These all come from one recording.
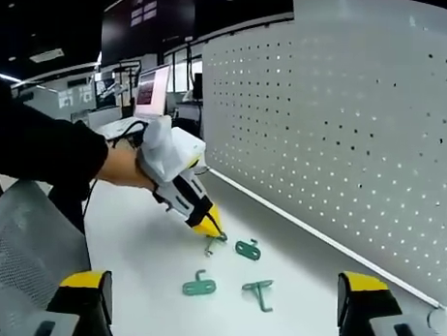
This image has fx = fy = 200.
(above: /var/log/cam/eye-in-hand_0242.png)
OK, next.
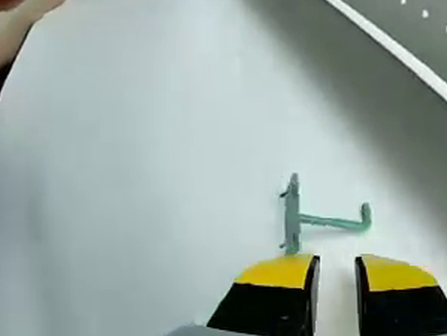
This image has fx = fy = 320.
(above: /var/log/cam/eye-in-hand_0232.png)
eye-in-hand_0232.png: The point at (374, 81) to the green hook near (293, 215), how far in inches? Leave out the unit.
5.0
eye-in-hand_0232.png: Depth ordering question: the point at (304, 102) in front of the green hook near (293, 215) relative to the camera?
no
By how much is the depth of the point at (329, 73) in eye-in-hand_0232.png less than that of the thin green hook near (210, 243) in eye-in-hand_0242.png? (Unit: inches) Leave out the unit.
4.6
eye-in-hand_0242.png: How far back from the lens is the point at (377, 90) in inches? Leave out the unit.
7.9
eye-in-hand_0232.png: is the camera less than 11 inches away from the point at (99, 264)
yes
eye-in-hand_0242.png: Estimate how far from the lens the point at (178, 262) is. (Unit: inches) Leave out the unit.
11.5
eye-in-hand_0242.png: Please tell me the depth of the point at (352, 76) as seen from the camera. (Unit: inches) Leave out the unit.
8.8
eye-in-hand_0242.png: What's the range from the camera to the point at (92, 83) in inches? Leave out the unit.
176.1
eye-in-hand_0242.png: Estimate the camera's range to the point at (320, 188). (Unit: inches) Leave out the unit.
12.6
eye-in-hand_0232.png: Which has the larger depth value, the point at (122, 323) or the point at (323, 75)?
point at (323, 75)
